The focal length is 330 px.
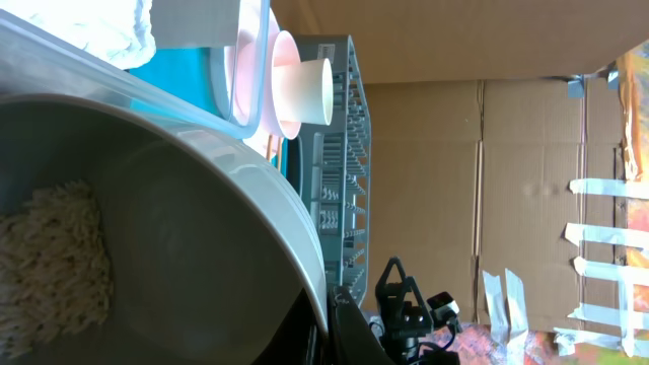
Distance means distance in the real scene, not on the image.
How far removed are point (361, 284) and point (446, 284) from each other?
1.227 ft

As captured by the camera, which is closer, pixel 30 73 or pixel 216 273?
pixel 30 73

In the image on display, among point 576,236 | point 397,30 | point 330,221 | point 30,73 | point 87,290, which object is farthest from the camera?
point 576,236

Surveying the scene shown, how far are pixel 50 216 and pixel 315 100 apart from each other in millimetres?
281

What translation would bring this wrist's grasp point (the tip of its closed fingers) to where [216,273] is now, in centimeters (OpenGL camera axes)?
(-4.3, -0.2, -3.7)

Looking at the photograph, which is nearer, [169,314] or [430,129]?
[169,314]

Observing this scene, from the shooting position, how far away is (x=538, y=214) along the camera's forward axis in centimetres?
106.9

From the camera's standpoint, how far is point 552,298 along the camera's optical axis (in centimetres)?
105.2

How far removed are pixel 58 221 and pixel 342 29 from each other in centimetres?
74.8

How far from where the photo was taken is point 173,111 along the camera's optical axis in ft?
0.379

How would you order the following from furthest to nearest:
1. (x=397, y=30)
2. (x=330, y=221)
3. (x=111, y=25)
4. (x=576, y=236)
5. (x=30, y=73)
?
(x=576, y=236) > (x=397, y=30) > (x=330, y=221) > (x=111, y=25) > (x=30, y=73)

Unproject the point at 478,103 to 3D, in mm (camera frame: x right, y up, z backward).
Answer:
(524, 274, -1126)

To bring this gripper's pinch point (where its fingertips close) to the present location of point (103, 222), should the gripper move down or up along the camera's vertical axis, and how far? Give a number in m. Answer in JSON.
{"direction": "up", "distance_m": 0.019}

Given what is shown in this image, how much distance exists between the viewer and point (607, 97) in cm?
104.6

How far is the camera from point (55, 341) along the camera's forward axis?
115mm

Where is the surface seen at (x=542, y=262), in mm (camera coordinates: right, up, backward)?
(703, -255, -1061)

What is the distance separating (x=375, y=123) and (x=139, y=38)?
1069mm

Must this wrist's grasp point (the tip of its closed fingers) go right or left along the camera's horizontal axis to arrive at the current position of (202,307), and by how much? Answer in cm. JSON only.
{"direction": "left", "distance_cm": 5.0}

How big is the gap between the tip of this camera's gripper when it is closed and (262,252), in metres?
0.038

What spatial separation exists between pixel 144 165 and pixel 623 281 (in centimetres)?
137.9

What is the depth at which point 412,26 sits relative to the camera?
73.4cm

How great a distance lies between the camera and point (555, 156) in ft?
3.503

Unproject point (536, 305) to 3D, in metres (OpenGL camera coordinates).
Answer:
(0.686, -0.396, -1.059)

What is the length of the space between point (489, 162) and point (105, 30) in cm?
116.0

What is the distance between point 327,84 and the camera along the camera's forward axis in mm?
378

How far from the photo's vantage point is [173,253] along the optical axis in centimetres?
13.2

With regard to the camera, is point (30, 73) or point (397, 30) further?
point (397, 30)
